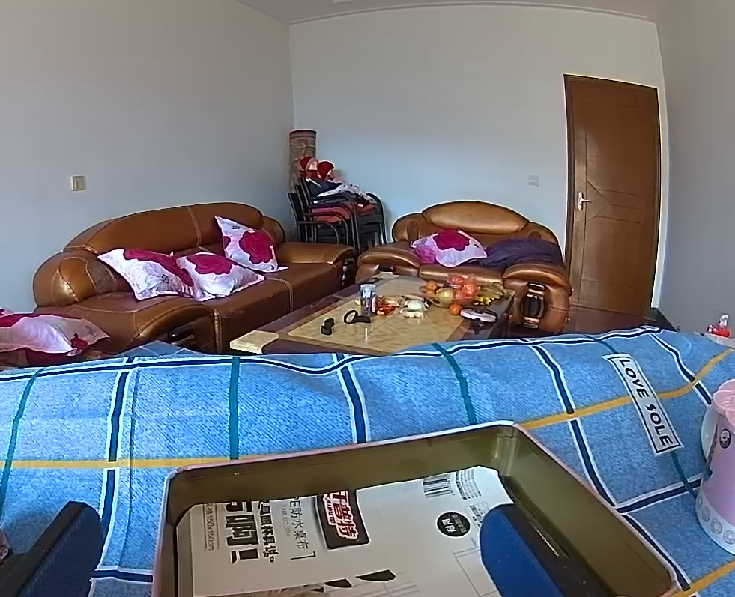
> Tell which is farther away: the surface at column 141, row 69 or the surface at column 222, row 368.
the surface at column 141, row 69
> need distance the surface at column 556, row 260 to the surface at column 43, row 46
~3.66 meters
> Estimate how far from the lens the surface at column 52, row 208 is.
~2.11 meters
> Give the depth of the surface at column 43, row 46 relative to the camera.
~1.88 meters
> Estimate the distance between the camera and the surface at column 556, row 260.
~3.26 meters
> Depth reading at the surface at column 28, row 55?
~1.79 meters
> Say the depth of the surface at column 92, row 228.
~2.28 meters
